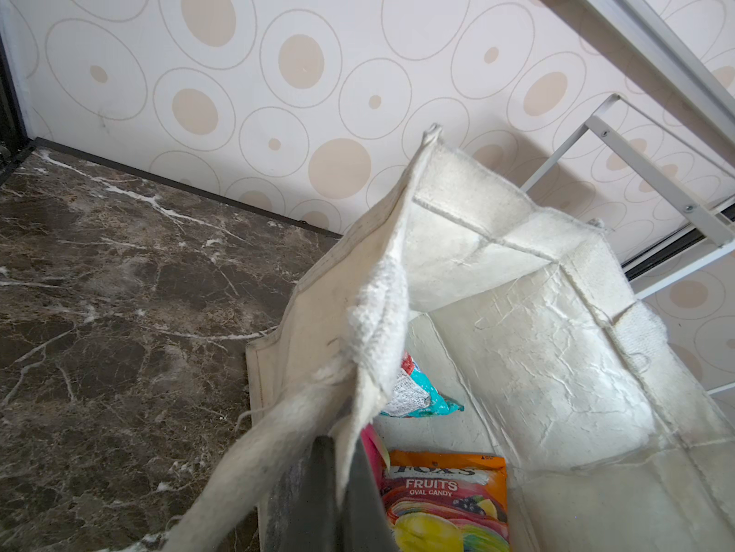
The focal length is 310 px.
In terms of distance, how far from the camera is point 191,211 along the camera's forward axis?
42.2 cm

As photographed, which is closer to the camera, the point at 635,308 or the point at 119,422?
the point at 635,308

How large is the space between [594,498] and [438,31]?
0.470m

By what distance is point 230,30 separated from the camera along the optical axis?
0.348m

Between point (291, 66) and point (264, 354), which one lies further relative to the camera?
point (291, 66)

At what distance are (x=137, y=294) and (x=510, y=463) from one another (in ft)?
1.360

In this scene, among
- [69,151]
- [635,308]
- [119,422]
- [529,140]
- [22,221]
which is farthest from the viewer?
[529,140]

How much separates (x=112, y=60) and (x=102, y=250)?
0.217 metres

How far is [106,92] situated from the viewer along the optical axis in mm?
364

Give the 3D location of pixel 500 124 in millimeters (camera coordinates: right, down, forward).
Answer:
(205, -221, 507)

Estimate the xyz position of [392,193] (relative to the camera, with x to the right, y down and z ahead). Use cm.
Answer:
(1.0, -3.3, 13.2)

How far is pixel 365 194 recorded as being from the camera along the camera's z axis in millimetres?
557

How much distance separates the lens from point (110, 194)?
1.211ft

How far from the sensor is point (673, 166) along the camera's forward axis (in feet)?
2.055

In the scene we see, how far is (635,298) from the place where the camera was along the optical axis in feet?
0.752

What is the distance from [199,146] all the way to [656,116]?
2.354ft

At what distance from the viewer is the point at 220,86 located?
0.387 m

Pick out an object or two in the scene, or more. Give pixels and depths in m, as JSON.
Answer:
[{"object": "bag", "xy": [520, 335], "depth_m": 0.261}]
